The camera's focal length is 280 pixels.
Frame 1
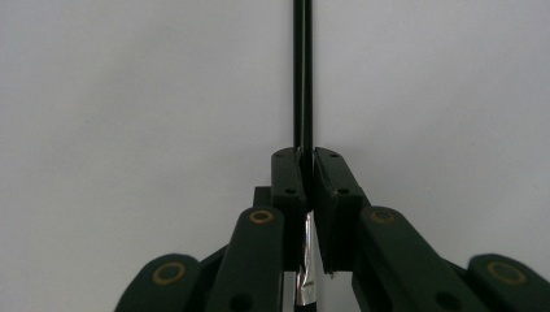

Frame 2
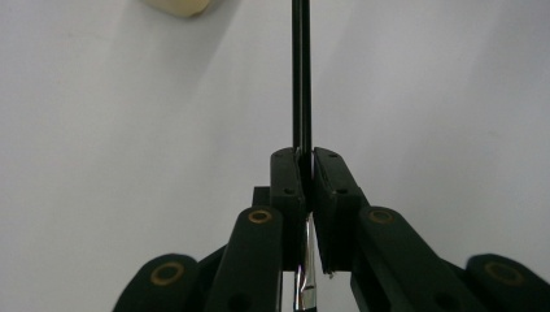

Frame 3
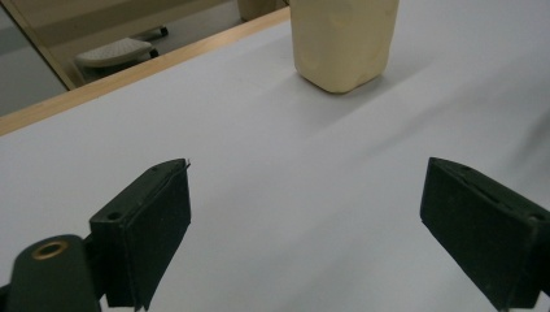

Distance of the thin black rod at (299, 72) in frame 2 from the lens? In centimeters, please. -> Its depth is about 9.3 cm.
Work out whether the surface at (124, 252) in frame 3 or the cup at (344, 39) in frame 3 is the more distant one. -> The cup at (344, 39) in frame 3 is further.
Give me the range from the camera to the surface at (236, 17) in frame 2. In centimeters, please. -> It's about 21.7 cm away.
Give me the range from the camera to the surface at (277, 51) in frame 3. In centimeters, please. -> 37.9 cm.
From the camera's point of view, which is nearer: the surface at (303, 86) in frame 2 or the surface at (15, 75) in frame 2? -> Closer: the surface at (303, 86) in frame 2
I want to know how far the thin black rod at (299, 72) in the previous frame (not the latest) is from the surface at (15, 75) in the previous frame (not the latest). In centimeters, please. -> My estimate is 28.8 cm.
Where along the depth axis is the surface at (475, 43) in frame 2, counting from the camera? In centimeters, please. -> The surface at (475, 43) in frame 2 sits about 18.6 cm away.
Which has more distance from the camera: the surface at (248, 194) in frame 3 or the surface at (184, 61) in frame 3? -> The surface at (184, 61) in frame 3 is farther.
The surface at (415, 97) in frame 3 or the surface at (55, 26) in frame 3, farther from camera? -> The surface at (55, 26) in frame 3.
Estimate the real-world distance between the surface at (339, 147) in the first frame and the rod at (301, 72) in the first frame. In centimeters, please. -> About 3.4 cm, straight-line.
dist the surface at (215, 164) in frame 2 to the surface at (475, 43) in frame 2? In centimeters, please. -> About 19.7 cm.
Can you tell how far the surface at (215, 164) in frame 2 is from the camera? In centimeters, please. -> 20.9 cm.
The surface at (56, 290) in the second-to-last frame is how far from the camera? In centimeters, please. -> 22.2 cm from the camera.
